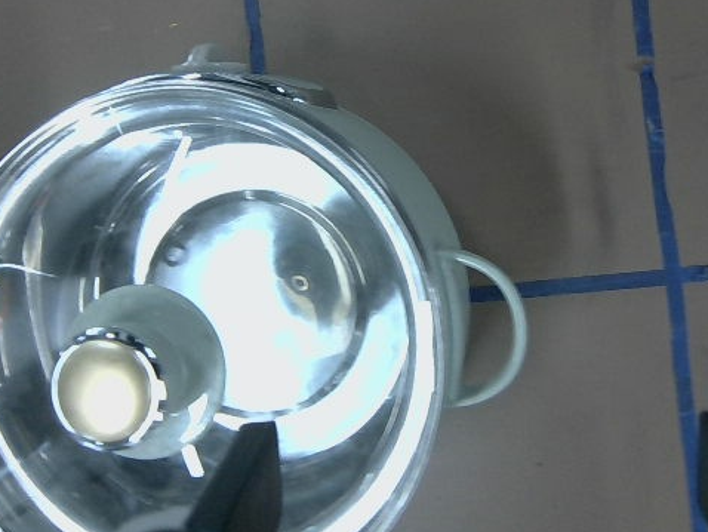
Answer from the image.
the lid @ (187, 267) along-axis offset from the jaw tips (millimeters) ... 238
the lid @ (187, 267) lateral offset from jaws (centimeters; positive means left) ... 15.5
